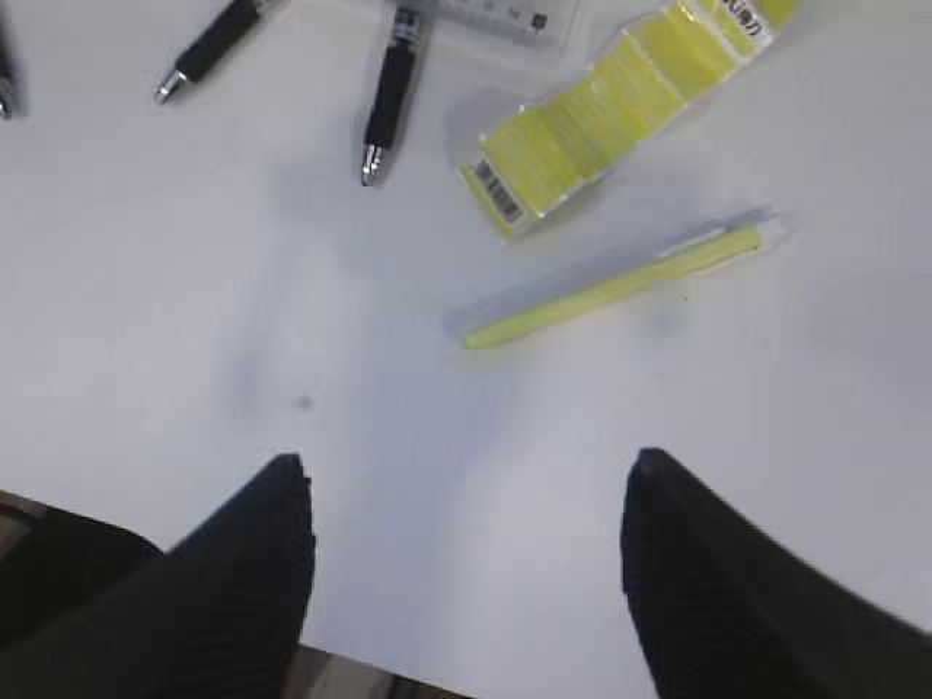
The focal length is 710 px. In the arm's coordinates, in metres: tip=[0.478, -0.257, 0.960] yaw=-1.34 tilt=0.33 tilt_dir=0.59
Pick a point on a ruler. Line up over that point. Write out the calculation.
Ruler: at (535, 22)
Going straight down, the gripper lands at: (502, 341)
Error right in the picture ~ 0.010 m
Error up in the picture ~ 0.119 m
Picture right, in the arm's axes = (cos(yaw), sin(yaw)) = (cos(-1.34), sin(-1.34)) = (0.229, -0.973)
Picture up, in the arm's axes = (-sin(yaw), cos(yaw)) = (0.973, 0.229)
Move = error right * picture right + error up * picture up = 0.010 * (0.229, -0.973) + 0.119 * (0.973, 0.229) = (0.118, 0.018) m
Goal = tip + move = (0.478, -0.257) + (0.118, 0.018) = (0.596, -0.239) m
Length of the move = sqrt(0.118**2 + 0.018**2) = 0.119 m
Lined up before the move (within 0.02 m)? 0.119 >= 0.02, so no
